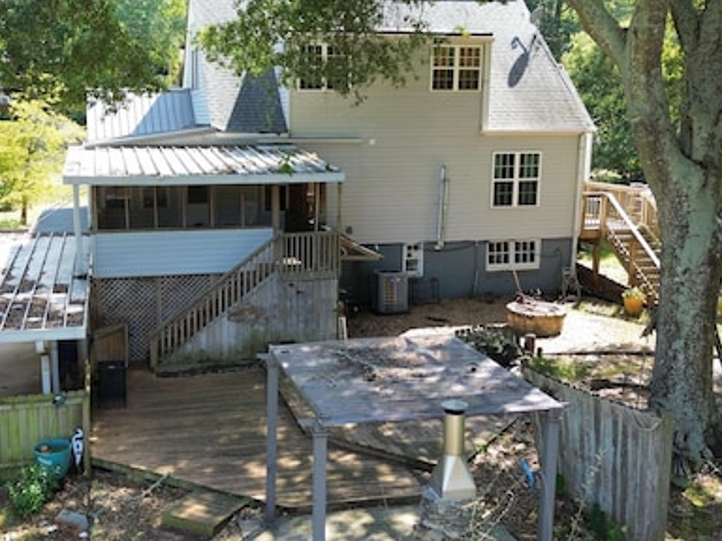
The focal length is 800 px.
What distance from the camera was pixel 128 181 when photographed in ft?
46.1

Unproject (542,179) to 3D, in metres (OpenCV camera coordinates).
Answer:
(4.67, -2.37, 21.54)

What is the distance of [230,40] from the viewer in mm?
15260

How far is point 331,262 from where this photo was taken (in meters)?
16.3

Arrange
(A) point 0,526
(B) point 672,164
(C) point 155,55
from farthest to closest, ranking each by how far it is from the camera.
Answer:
(C) point 155,55
(B) point 672,164
(A) point 0,526

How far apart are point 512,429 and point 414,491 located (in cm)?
287

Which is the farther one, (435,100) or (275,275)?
(435,100)

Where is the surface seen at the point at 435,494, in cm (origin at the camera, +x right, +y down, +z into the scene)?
(66, 202, 732)

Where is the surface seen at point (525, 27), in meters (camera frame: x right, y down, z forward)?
(4.53, -6.78, 23.03)

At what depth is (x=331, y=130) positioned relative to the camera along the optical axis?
19.2m

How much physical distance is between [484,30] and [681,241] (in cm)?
1104

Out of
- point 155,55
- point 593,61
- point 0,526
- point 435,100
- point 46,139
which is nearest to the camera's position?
point 0,526

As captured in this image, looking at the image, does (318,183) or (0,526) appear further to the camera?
(318,183)

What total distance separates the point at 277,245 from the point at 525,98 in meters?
8.97

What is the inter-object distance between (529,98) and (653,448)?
46.9 ft

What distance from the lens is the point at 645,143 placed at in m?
11.7

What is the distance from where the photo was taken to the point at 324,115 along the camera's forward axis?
1907 centimetres

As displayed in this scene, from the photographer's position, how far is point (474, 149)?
811 inches

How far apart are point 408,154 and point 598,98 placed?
17128 mm

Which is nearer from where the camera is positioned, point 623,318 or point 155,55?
point 155,55

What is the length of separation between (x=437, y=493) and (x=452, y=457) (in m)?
0.36

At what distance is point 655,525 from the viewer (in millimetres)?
8831

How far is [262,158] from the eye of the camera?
650 inches
